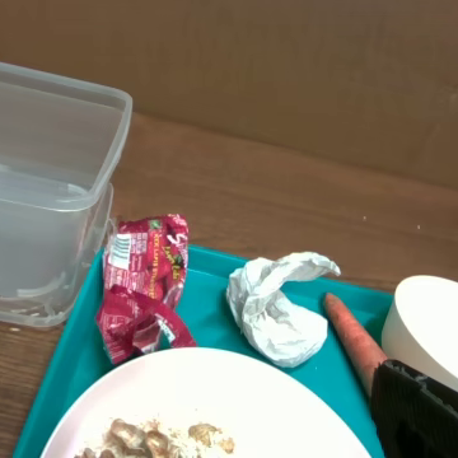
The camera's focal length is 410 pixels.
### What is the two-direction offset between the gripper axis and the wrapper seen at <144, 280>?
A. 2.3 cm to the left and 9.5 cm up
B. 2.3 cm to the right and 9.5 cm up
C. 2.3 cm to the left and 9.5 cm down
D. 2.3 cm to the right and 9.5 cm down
C.

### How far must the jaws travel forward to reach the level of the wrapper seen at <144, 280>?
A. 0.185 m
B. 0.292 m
A.

